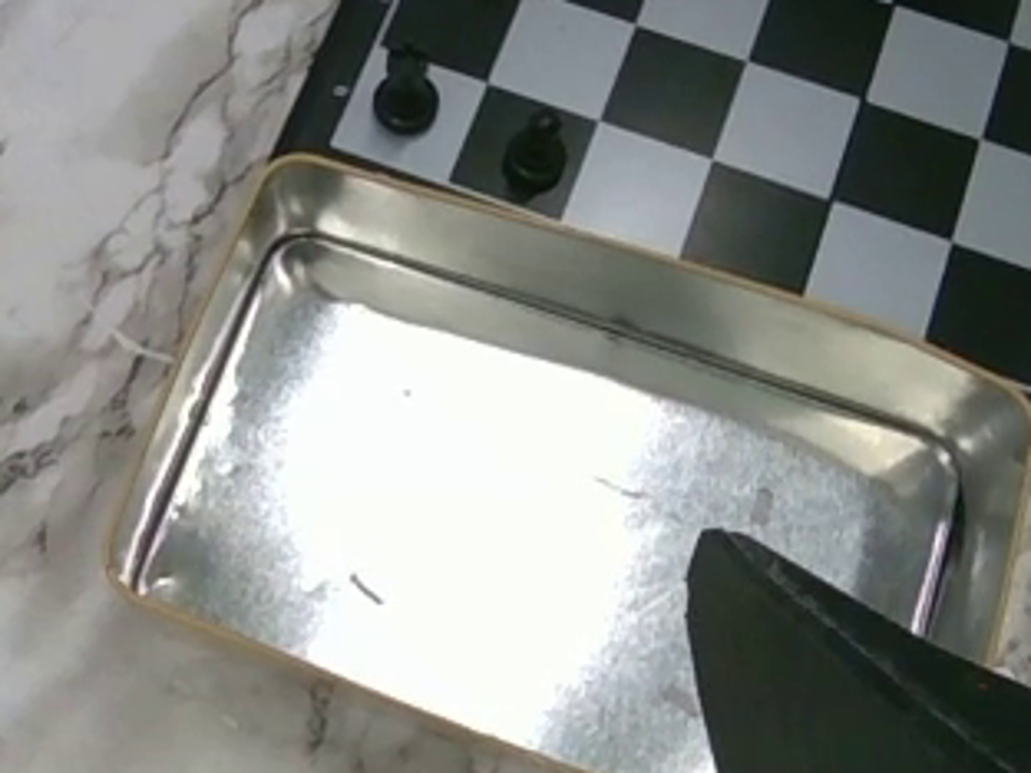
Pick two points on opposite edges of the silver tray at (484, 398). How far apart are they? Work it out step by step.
True size ~ 12.3 cm
Edges: (497, 739), (671, 261)
Size in the image = sqrt((671 - 497)**2 + (739 - 261)**2) = 509 px
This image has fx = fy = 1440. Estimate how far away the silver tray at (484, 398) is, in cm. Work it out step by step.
Depth = focal length * true size / size in the image = 1440 * 12.3 / 509 = 34.8 cm
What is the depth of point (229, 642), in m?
0.328
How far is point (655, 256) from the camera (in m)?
0.340
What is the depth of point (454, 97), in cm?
38.6
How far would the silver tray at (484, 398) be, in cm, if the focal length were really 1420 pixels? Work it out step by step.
Depth = focal length * true size / size in the image = 1420 * 12.3 / 509 = 34.3 cm
